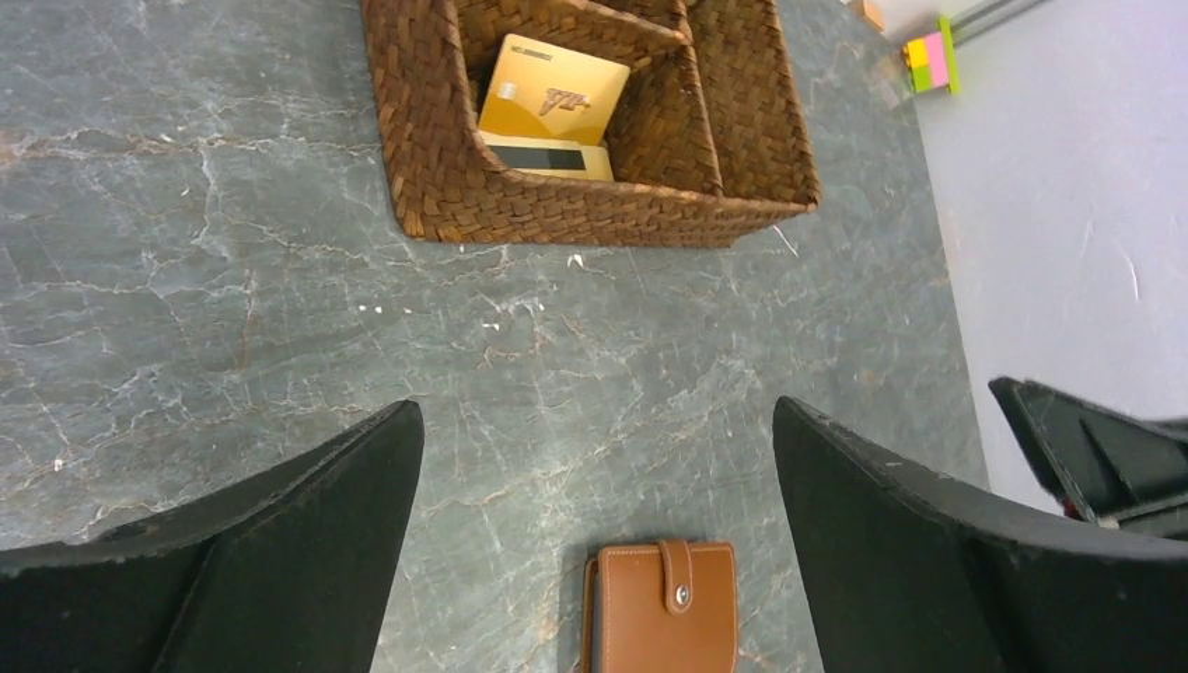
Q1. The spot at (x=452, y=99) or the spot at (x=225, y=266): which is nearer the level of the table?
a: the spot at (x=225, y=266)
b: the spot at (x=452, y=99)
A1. a

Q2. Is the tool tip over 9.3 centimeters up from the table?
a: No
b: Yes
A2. b

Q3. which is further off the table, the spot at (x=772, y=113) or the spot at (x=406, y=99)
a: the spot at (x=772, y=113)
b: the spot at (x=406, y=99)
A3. a

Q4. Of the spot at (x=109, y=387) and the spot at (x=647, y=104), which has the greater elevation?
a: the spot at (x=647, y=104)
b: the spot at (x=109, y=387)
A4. a

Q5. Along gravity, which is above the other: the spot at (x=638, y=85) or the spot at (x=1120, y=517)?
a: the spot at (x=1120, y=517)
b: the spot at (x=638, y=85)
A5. a

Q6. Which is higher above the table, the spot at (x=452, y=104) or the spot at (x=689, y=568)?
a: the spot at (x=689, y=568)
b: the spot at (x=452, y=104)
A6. b

